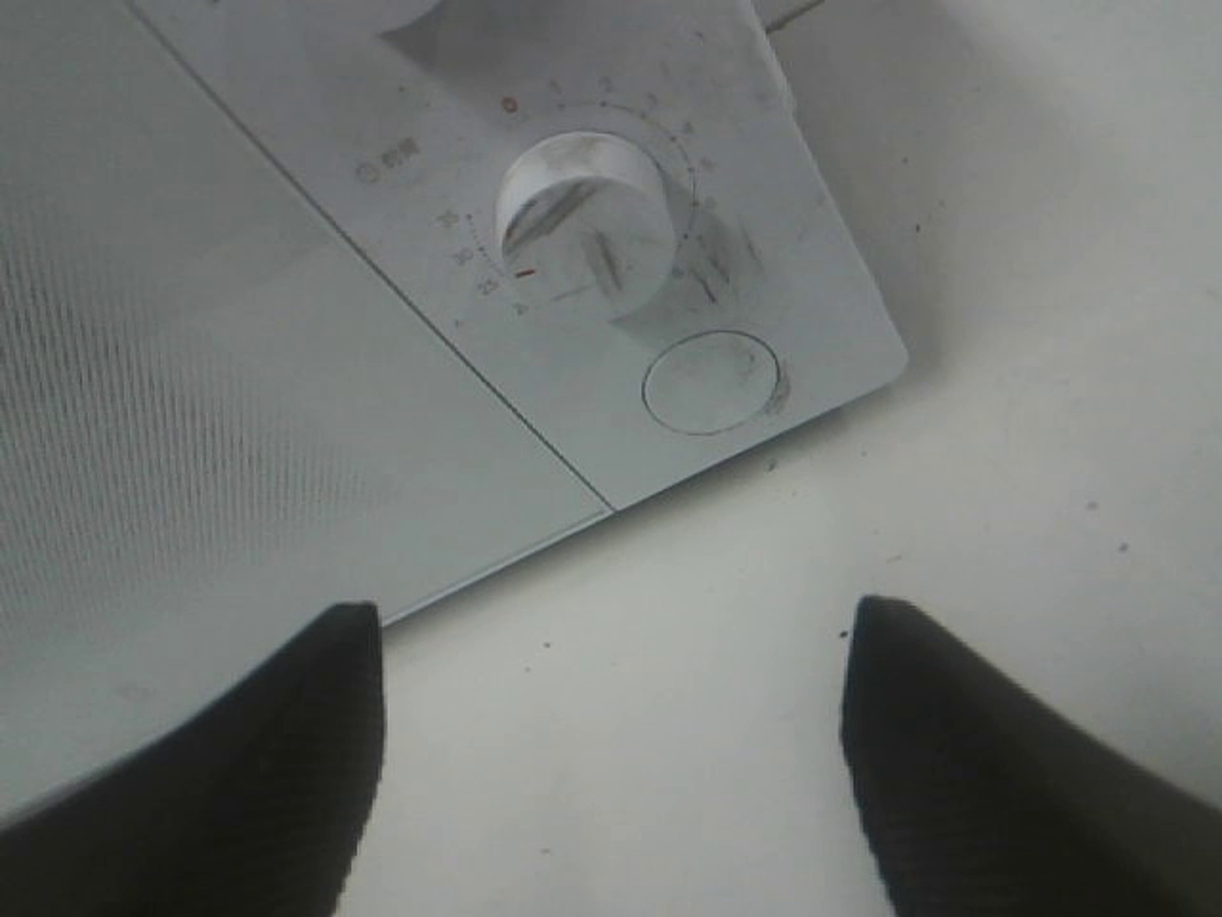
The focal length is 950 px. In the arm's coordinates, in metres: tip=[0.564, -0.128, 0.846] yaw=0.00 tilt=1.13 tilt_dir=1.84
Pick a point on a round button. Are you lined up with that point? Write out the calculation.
Round button: at (715, 381)
Going straight down, the gripper lands at: (878, 890)
Offset right in the picture ≈ -0.008 m
Offset up in the picture ≈ 0.112 m
Picture right, in the arm's axes = (cos(yaw), sin(yaw)) = (cos(0.00), sin(0.00)) = (1.000, 0.000)
Picture up, in the arm's axes = (-sin(yaw), cos(yaw)) = (0.000, 1.000)
Move = offset right · picture right + offset up · picture up = -0.008 · (1.000, 0.000) + 0.112 · (0.000, 1.000) = (-0.008, 0.112) m
New position = tip + move = (0.564, -0.128) + (-0.008, 0.112) = (0.556, -0.016) m
Length of the move = √((-0.008)² + 0.112²) = 0.112 m
Lined up (within 0.02 m)? 0.112 ≥ 0.02, so no
